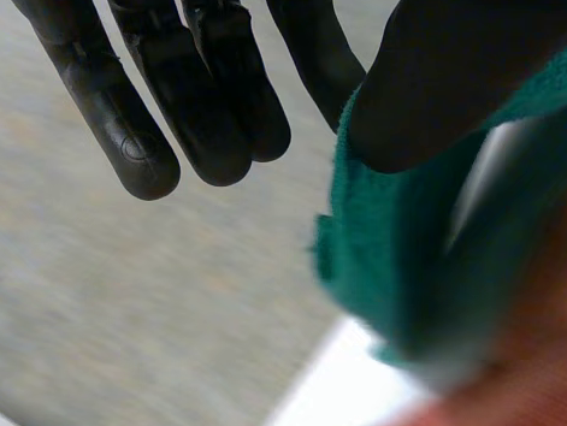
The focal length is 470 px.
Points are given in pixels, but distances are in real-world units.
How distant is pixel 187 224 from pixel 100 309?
0.456 feet

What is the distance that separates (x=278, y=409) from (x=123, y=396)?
0.18 meters

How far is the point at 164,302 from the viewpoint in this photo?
1.824ft

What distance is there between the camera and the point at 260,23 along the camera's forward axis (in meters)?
0.56

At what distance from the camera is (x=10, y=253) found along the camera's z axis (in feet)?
1.74

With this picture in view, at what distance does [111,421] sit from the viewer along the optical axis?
0.55 metres

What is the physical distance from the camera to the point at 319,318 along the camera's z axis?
583 millimetres

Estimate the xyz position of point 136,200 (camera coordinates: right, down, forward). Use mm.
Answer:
(-171, -15, 547)

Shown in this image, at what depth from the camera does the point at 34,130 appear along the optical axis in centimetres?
52.8

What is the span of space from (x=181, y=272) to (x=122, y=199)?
110 mm

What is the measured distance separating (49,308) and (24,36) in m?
0.31

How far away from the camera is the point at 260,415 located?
57.6cm

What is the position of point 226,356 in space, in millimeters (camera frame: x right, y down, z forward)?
(-67, 171, 569)

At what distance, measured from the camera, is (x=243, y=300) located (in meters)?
0.57

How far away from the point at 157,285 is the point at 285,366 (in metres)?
0.18

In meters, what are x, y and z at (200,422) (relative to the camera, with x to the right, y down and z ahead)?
(-0.098, 0.248, 0.567)

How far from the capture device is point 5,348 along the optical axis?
532 millimetres

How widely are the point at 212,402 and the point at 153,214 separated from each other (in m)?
0.23
